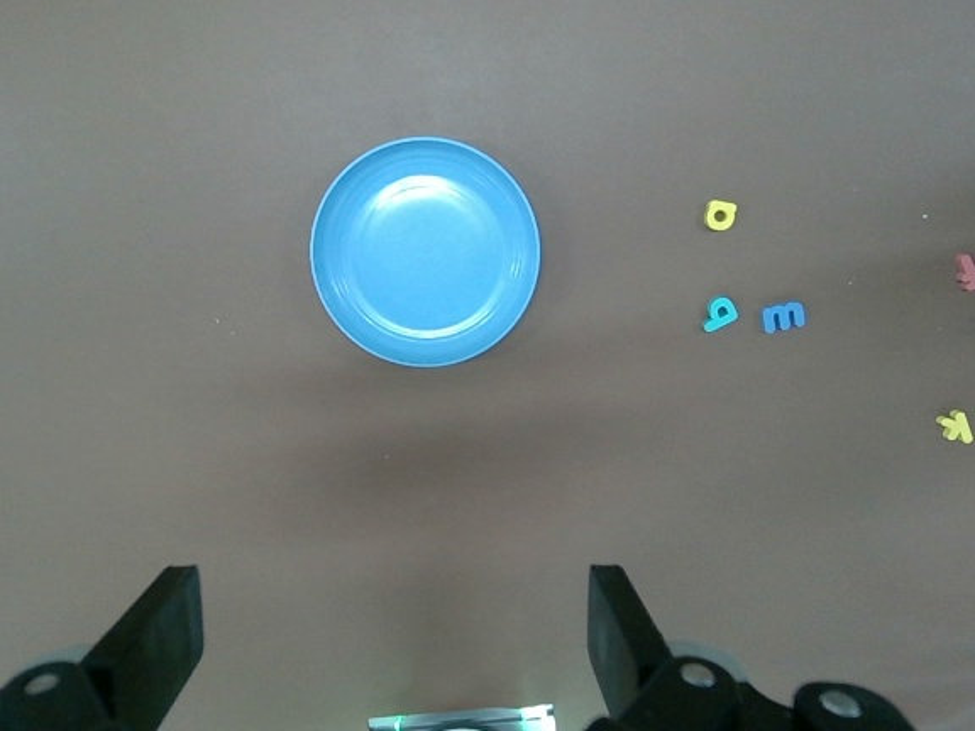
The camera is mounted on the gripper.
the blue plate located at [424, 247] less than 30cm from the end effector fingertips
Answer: no
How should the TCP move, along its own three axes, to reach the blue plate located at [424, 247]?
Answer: left 0.3cm, up 10.0cm and forward 42.7cm
